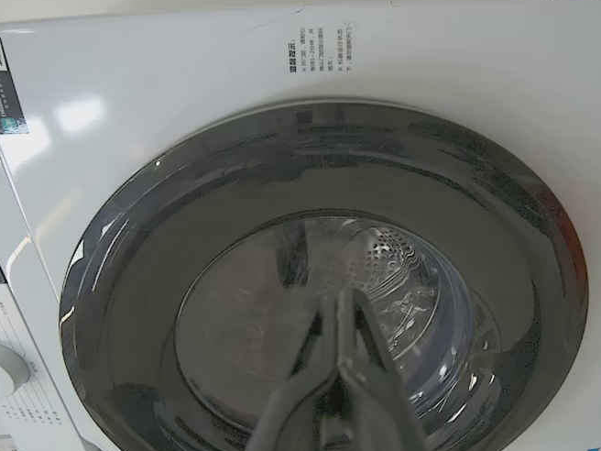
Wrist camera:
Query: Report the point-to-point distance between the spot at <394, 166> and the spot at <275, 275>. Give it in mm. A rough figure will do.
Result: Approximately 176 mm.
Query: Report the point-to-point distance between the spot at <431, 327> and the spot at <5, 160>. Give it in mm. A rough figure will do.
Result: Approximately 415 mm.
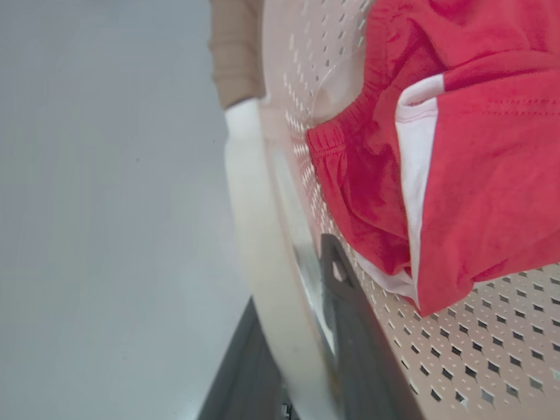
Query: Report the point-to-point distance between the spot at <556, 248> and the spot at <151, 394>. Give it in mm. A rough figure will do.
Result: Approximately 472 mm.
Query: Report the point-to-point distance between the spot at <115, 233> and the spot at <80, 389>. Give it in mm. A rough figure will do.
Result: Approximately 226 mm.
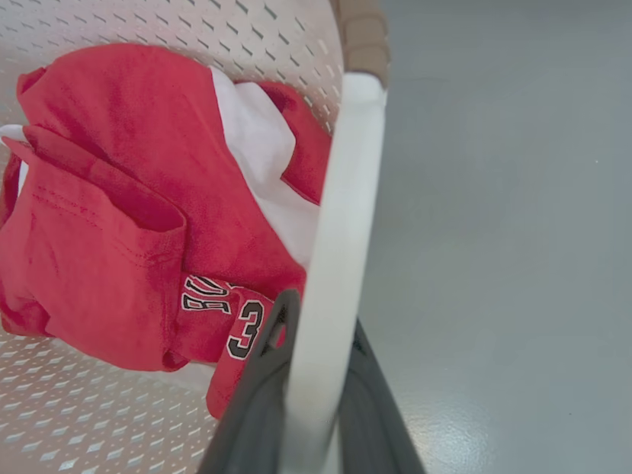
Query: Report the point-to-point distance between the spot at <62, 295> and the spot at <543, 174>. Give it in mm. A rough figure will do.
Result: Approximately 260 mm.
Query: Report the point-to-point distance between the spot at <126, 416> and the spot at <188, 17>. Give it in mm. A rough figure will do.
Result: Approximately 205 mm.
